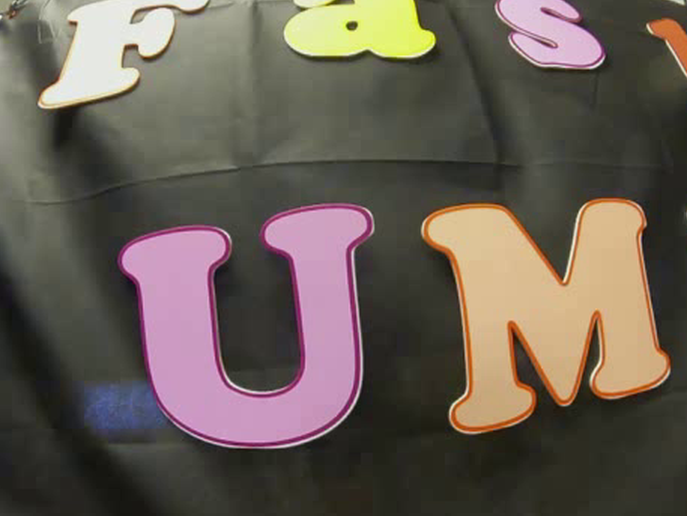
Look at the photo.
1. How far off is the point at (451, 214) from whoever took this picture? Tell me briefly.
Somewhere near 0.629 meters.
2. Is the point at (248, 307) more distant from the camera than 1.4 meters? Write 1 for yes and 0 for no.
0
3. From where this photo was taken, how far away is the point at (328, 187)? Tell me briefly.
I'd estimate 0.650 meters.
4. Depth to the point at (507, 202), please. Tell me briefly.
Its depth is about 0.647 meters.
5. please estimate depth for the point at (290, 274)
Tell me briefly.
Estimated at 0.603 meters.
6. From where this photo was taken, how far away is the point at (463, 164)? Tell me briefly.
Its depth is about 0.675 meters.
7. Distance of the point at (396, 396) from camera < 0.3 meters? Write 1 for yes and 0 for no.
0
